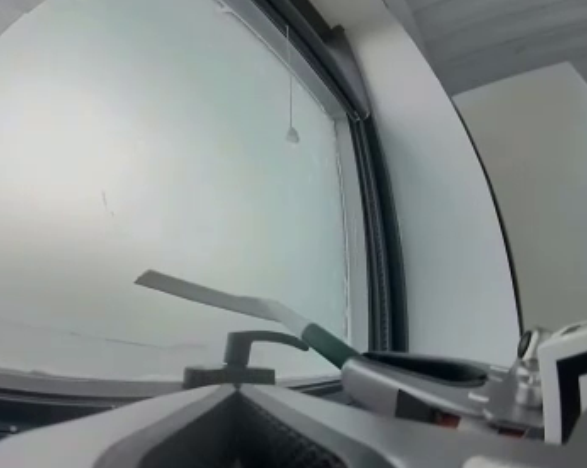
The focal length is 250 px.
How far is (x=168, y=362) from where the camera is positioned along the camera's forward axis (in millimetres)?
199

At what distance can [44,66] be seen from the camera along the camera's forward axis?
6.13 inches

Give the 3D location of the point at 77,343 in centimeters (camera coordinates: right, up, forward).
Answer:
(-16.2, -8.1, 13.9)

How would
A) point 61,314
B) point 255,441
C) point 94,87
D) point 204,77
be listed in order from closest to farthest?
1. point 255,441
2. point 61,314
3. point 94,87
4. point 204,77

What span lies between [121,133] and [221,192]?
13.9cm

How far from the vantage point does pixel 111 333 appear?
0.538 ft

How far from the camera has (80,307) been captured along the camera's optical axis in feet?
0.491

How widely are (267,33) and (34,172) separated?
606 mm

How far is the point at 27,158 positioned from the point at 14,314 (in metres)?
0.126

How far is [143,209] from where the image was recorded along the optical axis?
0.220 metres

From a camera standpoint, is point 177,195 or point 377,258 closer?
point 177,195

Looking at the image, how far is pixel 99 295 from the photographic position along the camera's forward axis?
0.165 meters

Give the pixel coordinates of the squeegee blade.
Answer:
(206, 295)

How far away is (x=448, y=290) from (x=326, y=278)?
0.973ft

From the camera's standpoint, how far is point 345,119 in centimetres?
79.2

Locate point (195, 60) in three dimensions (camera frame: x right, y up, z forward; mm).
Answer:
(-139, 277, 347)

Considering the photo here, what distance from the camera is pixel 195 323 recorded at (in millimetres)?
237

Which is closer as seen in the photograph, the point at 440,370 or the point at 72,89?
the point at 440,370
